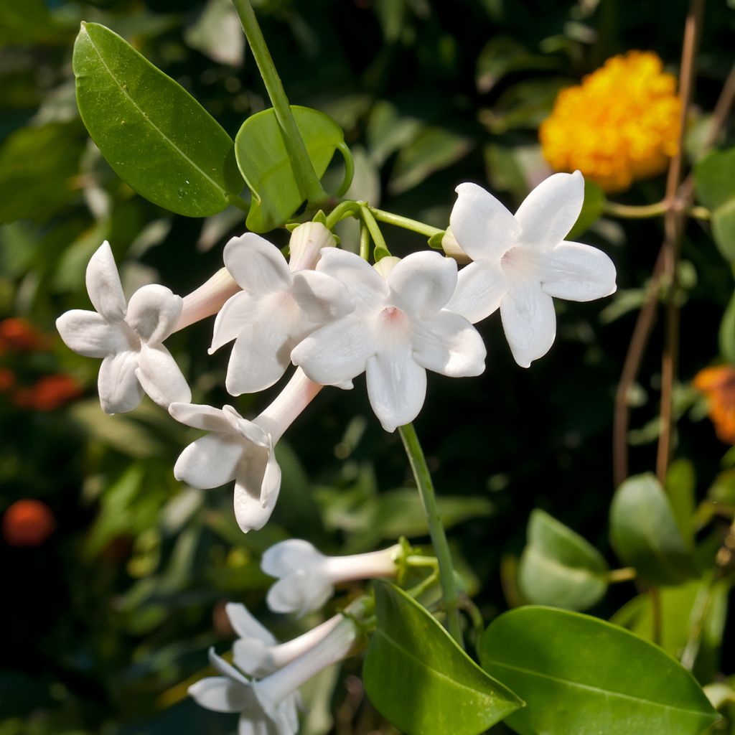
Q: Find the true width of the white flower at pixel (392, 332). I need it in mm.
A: approximately 42 millimeters
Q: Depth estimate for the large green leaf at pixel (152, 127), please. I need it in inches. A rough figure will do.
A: approximately 14 inches
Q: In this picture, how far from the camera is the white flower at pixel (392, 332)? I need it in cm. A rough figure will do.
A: approximately 33 centimeters
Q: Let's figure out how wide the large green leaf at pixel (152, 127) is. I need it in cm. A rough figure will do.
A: approximately 3 centimeters
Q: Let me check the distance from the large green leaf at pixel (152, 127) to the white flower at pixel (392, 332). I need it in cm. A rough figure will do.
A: approximately 9 centimeters
